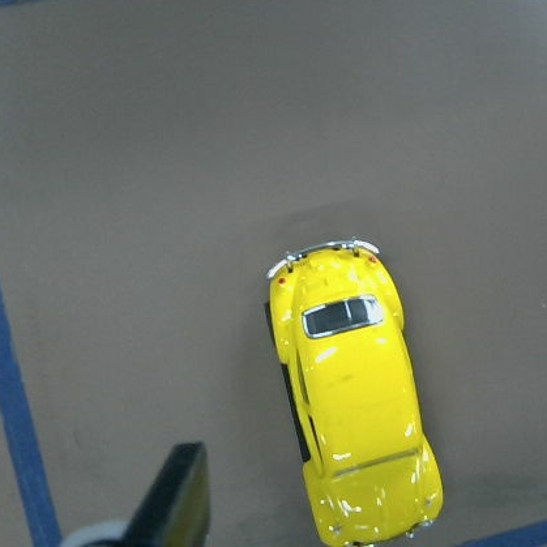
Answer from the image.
Which gripper-frame move puts the fingers right at the yellow beetle car located at (x=333, y=308)?

left: 0.6 inches; up: 1.1 inches; forward: 1.8 inches

